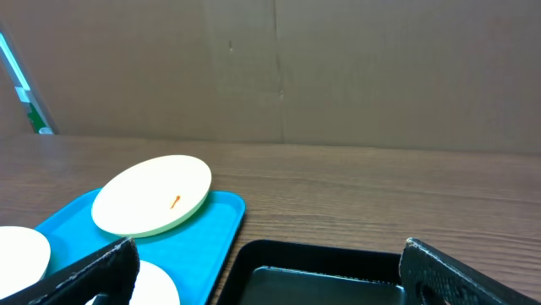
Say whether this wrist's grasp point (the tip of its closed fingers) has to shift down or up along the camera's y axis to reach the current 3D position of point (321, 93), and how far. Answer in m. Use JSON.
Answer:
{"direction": "up", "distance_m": 0.158}

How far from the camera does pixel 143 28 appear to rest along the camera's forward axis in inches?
24.75

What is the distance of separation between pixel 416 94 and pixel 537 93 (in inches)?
7.51

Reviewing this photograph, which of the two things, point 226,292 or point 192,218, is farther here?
point 192,218

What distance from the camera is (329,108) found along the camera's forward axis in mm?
594

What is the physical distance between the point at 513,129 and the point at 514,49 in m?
0.148

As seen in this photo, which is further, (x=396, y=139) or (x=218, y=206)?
(x=396, y=139)

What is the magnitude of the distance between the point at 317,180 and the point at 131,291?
1.405 ft

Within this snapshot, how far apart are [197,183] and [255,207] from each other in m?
0.108

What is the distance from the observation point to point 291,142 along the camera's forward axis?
0.658 m

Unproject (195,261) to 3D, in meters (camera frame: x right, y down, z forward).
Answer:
(-0.090, 0.136, 0.338)

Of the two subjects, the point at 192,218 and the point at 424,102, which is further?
the point at 424,102

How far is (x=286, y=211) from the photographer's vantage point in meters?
0.423

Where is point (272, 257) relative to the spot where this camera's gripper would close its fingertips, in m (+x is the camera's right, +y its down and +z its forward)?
(0.005, 0.086, 0.219)

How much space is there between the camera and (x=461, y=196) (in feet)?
1.380

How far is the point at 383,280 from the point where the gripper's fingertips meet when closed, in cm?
25.0

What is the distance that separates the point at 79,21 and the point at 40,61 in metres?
0.214

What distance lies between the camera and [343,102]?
581 mm

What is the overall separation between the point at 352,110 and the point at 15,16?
35.44 inches

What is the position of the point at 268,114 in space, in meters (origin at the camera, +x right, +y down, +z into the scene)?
(0.001, -0.085, 0.640)

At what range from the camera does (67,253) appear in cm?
36.6

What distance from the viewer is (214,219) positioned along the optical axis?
1.344ft

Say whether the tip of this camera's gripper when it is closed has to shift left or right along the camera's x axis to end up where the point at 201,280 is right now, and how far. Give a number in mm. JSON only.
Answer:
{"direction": "left", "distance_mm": 76}

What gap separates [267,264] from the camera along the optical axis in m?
0.316

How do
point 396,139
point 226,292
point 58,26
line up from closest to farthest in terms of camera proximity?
1. point 226,292
2. point 396,139
3. point 58,26

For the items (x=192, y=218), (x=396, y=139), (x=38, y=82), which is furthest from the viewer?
(x=38, y=82)

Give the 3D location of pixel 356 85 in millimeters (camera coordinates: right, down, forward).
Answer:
(180, -133, 559)
